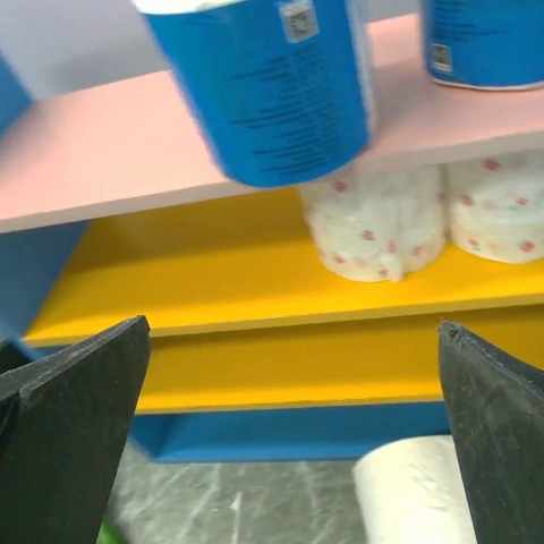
Answer with one object name: which is farther from the gripper's fingertips, the blue-wrapped cylindrical paper towel roll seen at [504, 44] or the pink top board seen at [100, 155]?

pink top board

Is advancing the gripper 320 mm enough to take its fingertips past the yellow board seen at [210, 266]?

yes

Please say whether the blue-wrapped cylindrical paper towel roll appears left or right of the yellow board seen at [210, 266] in the photo.

right

The pink top board seen at [100, 155] is the goal: which vertical direction on screen gets the yellow board seen at [210, 266] there?

up

